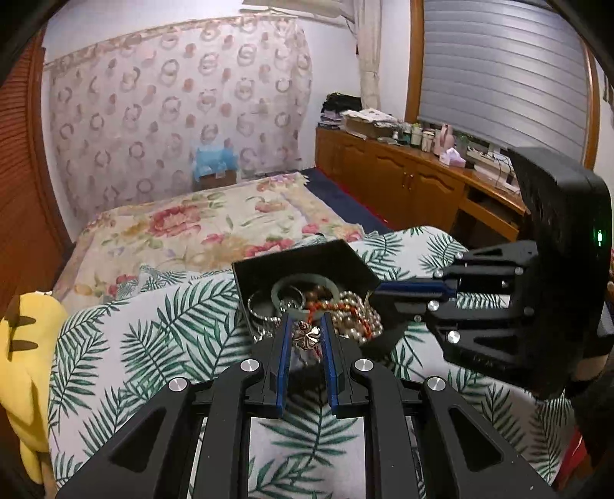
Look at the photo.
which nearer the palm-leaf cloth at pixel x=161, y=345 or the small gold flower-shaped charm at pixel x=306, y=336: The small gold flower-shaped charm.
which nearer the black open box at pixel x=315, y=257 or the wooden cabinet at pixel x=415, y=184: The black open box.
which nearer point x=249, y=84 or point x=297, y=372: Point x=297, y=372.
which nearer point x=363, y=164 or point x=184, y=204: Point x=184, y=204.
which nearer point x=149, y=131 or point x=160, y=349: Point x=160, y=349.
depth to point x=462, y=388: 17.7 cm.
